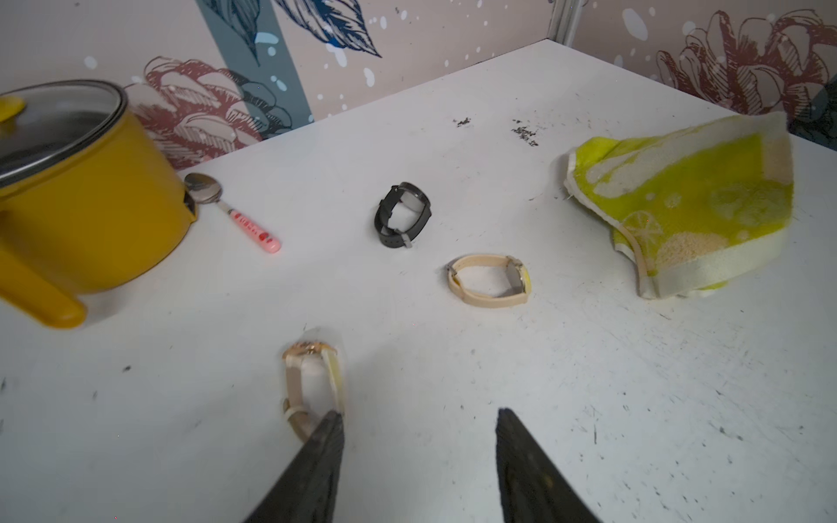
(1) Moving the yellow cloth at (x=693, y=191) the greatest distance sideways to touch a side border, which border, left or right, would it touch?
Solution: left
(2) Scanning the photo from its left edge to its right, does the centre come before or after the yellow cloth at (x=693, y=191)?
Solution: before
